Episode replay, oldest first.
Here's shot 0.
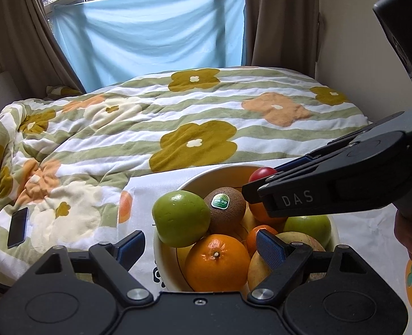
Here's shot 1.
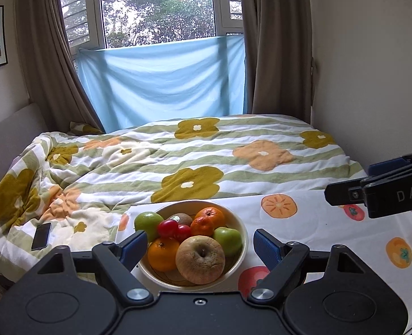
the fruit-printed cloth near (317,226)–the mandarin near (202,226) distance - 25 cm
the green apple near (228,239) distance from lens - 32 cm
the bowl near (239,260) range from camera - 30 cm
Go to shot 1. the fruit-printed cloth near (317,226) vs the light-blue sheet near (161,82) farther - the light-blue sheet
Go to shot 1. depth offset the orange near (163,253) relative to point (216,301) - 24 cm
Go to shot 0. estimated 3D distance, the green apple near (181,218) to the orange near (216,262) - 5 cm
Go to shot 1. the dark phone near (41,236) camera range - 60 cm
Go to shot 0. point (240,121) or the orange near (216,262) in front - the orange near (216,262)
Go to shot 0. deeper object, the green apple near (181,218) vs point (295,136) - point (295,136)
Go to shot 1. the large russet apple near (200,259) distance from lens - 26 cm
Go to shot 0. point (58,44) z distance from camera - 97 cm
